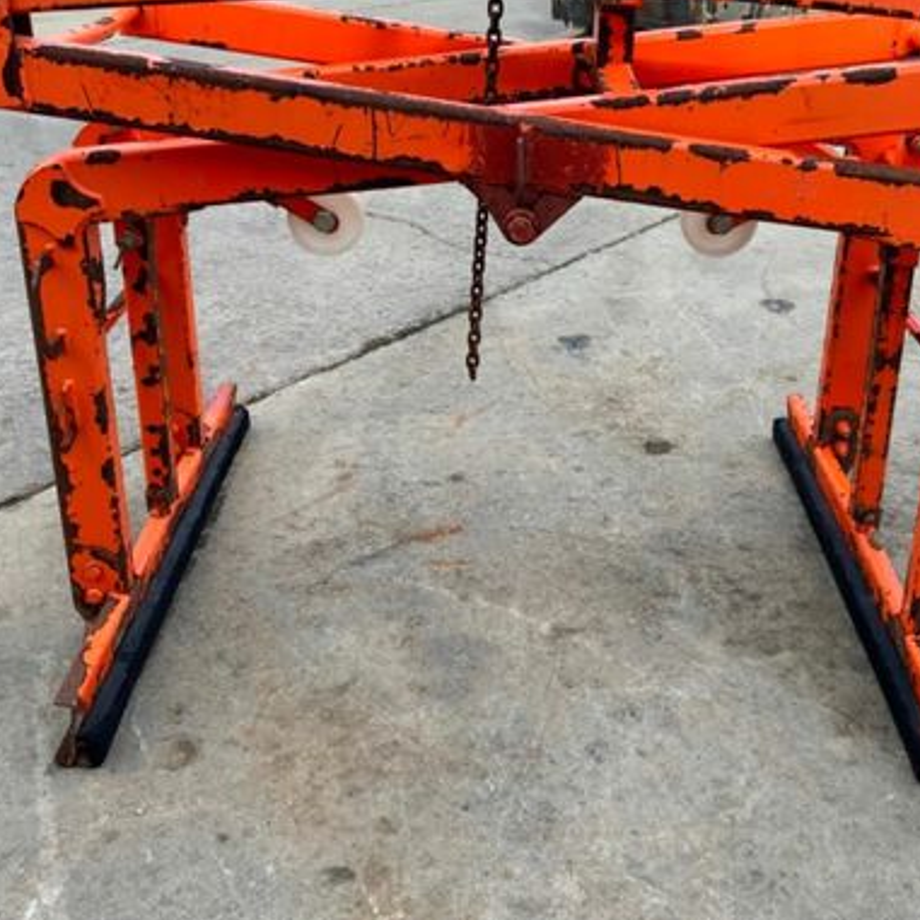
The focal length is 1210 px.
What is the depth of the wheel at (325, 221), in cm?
240.0
